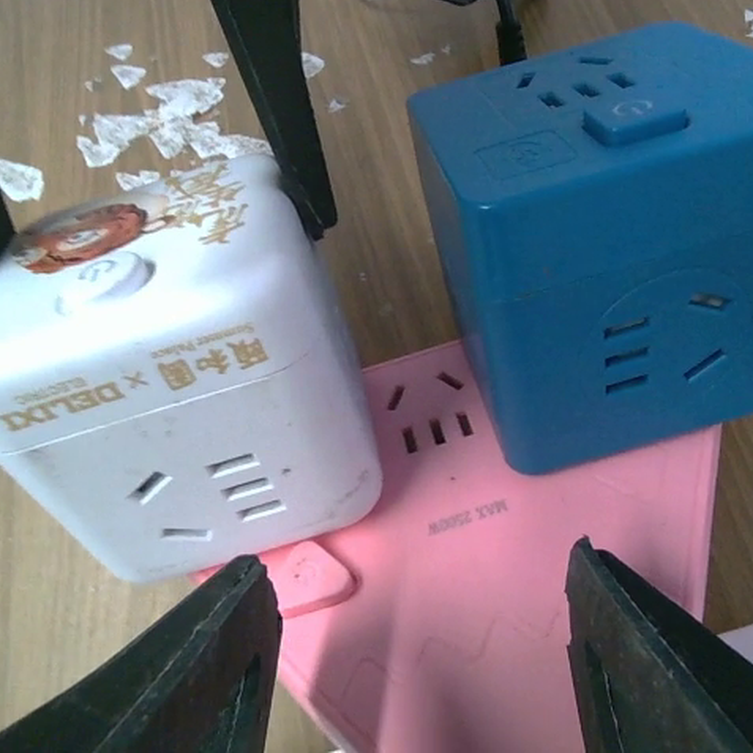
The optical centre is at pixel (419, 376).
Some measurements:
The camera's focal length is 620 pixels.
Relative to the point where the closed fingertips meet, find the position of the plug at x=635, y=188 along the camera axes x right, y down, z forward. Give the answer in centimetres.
(2.9, -5.9, -1.1)
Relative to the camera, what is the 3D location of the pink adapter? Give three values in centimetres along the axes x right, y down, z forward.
(0.1, 4.1, 10.9)
